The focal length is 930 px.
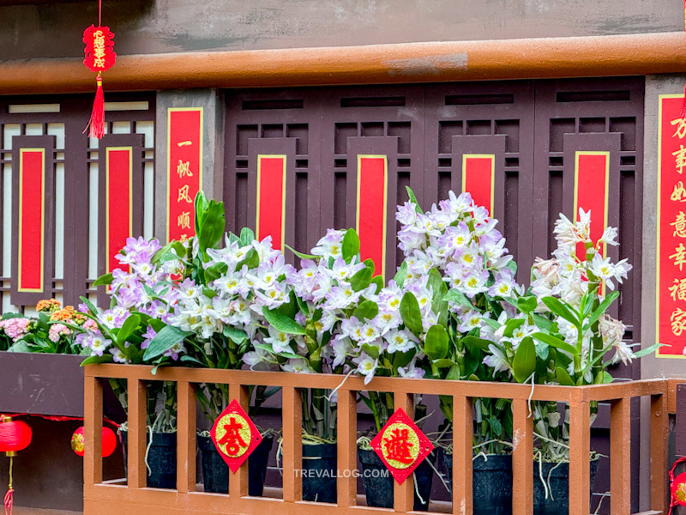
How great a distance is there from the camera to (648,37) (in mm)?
3486

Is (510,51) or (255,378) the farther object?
(510,51)

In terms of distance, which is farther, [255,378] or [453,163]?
[453,163]

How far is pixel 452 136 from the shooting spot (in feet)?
12.5

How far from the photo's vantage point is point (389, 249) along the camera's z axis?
3877 mm

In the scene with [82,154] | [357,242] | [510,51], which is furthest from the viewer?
[82,154]

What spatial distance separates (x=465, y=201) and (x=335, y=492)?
1.00 metres

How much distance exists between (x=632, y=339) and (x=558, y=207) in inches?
23.0

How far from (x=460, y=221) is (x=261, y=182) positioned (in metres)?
1.37

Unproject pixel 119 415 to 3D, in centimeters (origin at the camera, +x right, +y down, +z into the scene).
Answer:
(-88, 62, 367)

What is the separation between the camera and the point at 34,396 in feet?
12.3

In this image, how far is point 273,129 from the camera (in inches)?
160

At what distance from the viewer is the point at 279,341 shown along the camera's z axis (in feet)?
9.54

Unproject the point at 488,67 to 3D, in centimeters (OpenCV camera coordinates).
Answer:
(57, -75, 367)

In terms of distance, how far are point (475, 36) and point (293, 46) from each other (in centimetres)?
77

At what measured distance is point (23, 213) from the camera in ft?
14.3

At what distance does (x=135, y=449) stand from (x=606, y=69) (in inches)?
87.1

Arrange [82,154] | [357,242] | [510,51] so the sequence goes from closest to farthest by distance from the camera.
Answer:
1. [357,242]
2. [510,51]
3. [82,154]

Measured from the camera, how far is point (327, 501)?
294 cm

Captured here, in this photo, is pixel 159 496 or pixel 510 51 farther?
pixel 510 51

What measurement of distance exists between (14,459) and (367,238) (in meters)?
1.95

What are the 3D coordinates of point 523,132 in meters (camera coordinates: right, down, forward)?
(0.72, -0.50, 3.72)

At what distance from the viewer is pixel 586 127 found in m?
3.69
